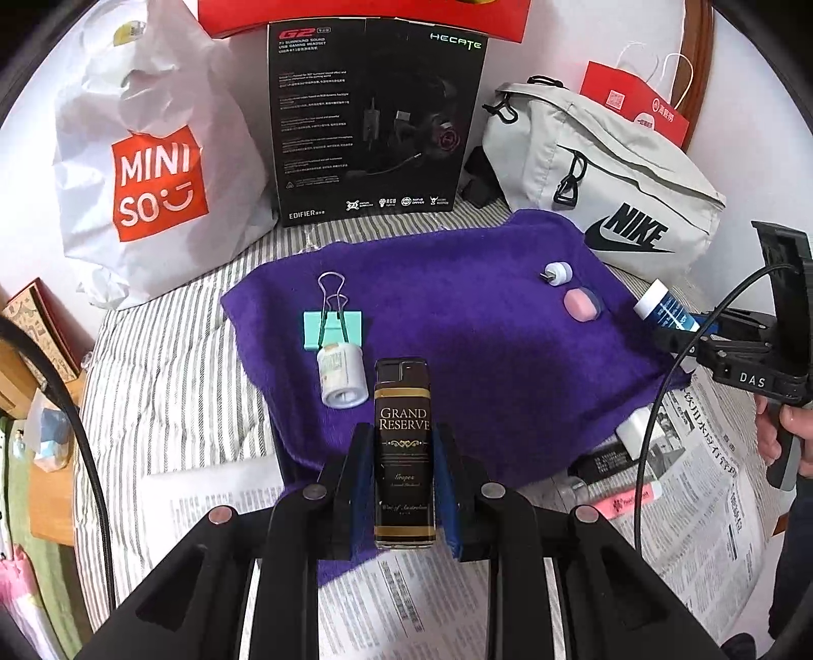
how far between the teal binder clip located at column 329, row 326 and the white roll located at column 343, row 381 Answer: Roughly 5.4 cm in a straight line.
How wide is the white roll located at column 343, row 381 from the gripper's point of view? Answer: Best guess: 2.7 cm.
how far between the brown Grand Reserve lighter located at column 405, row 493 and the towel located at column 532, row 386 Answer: Roughly 14.9 cm in a straight line.
